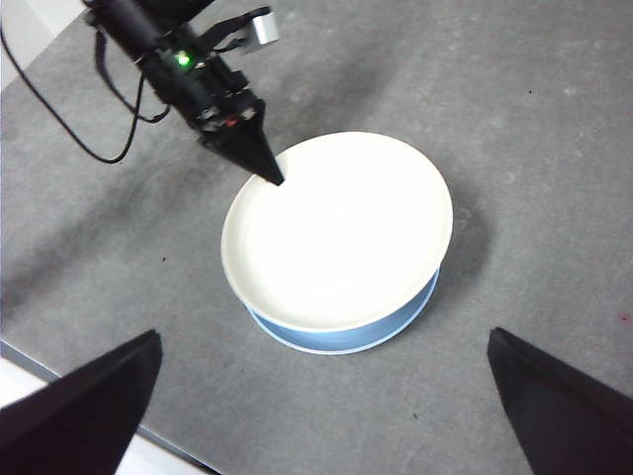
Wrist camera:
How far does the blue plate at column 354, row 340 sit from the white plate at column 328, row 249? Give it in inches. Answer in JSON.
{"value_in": 3.3}
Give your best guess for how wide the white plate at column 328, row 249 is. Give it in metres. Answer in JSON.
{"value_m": 0.198}
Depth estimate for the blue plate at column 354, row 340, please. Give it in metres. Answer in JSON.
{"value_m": 0.378}
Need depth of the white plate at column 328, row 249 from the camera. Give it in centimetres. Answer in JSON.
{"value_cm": 40.0}
